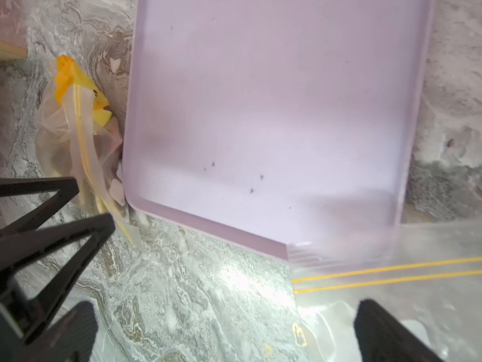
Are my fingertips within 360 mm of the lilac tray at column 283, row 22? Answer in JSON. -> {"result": true}
